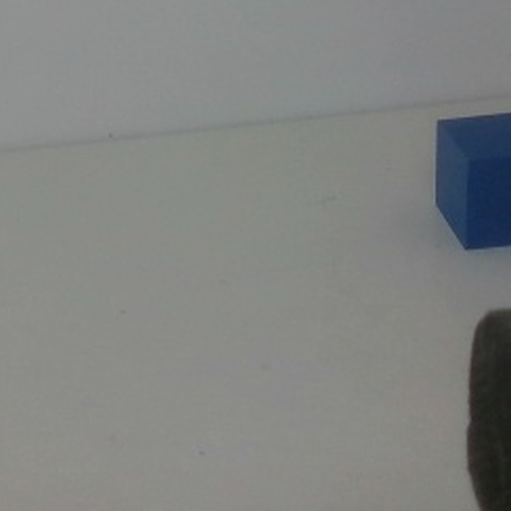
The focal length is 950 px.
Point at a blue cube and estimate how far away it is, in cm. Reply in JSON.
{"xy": [505, 158], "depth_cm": 45.5}
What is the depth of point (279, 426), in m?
0.380
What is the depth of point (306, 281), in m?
0.472
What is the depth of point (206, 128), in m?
0.650
